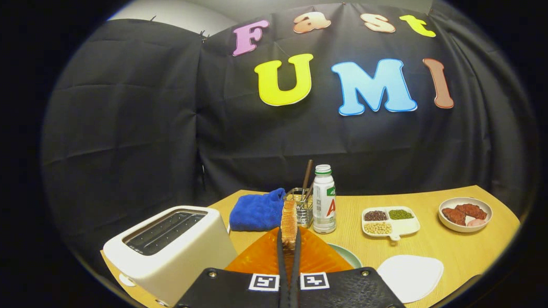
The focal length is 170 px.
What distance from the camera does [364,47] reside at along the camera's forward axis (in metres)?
0.561

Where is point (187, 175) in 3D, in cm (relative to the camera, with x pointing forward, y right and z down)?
(94.7, -53.5, 14.7)

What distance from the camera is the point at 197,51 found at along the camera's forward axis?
92.3 cm

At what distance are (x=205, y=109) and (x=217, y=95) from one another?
0.424 ft

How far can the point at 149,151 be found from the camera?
719 millimetres

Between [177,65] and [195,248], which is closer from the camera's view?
[195,248]

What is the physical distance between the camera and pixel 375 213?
1.338 feet

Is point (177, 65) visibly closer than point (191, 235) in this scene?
No

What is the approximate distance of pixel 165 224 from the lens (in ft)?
0.670

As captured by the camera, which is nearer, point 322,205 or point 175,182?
point 322,205

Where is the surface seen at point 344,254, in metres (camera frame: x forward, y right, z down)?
(0.262, 0.135, 0.229)

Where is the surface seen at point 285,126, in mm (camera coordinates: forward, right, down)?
(778, 54, -147)

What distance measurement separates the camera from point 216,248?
0.205 meters

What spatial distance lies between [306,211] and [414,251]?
31.7cm

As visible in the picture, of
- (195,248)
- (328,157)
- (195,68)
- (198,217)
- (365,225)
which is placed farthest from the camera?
(195,68)

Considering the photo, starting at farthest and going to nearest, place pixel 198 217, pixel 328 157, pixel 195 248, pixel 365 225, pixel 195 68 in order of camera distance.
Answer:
1. pixel 195 68
2. pixel 328 157
3. pixel 365 225
4. pixel 198 217
5. pixel 195 248

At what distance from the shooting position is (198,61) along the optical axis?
3.156ft

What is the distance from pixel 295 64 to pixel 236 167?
690 millimetres

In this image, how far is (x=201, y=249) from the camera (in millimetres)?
175

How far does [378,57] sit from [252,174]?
3.034ft

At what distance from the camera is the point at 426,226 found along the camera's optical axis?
0.886 ft

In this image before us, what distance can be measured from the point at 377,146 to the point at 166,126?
106.5cm

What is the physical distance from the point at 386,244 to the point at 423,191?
19.22 inches
